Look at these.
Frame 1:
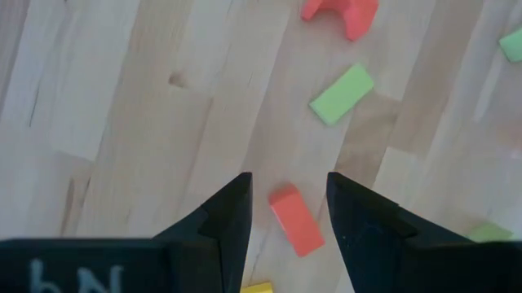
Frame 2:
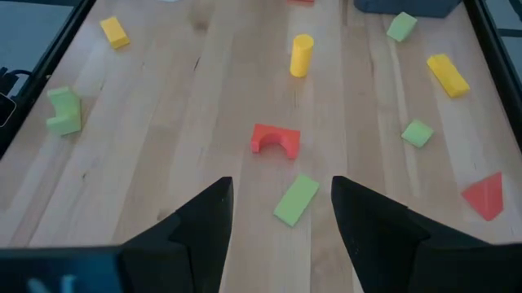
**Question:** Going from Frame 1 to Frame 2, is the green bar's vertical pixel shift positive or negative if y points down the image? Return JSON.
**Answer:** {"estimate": "positive"}

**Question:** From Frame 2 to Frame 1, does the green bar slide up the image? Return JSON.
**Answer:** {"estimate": "yes"}

